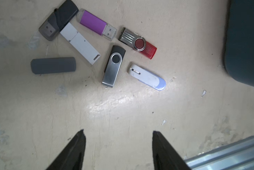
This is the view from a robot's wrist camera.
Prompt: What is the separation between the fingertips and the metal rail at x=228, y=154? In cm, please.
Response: 26.4 cm

